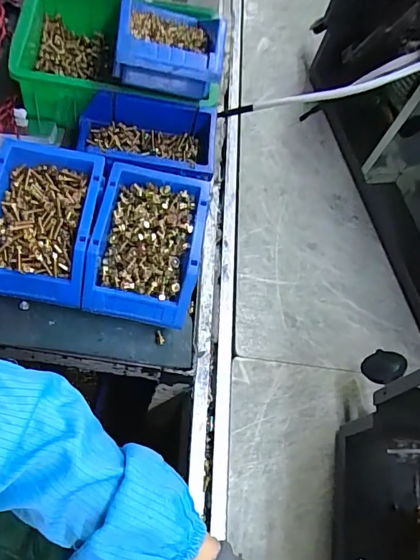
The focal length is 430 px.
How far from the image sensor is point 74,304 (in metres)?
0.42

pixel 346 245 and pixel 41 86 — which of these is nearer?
pixel 41 86

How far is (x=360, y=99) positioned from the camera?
0.71m

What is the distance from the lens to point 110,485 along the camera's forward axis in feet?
0.95

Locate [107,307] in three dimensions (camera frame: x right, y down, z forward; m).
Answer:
(-0.104, 0.029, 0.427)

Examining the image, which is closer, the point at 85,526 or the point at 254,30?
the point at 85,526

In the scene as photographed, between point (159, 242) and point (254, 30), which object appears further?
point (254, 30)

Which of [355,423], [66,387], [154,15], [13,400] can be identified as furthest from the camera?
[154,15]

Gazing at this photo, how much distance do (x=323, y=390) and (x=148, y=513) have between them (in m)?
0.27

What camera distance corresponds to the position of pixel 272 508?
404 mm

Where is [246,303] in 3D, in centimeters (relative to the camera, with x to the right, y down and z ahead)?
(4.1, 3.2, 51.9)

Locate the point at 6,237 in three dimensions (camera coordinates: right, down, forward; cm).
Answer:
(-20.0, -4.0, 41.0)

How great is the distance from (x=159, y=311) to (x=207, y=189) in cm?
14.3

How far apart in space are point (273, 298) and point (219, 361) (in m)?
0.11

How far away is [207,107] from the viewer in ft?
1.75

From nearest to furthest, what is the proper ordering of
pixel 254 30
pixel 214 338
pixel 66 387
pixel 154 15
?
pixel 66 387, pixel 214 338, pixel 154 15, pixel 254 30

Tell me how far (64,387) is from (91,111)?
348 millimetres

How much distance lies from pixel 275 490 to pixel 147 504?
0.585 feet

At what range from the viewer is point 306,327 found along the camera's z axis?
0.52 meters

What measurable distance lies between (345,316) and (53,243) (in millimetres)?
344

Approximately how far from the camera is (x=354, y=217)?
2.050 ft

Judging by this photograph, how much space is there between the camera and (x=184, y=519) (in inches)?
11.70

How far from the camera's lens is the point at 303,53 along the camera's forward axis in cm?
74.7
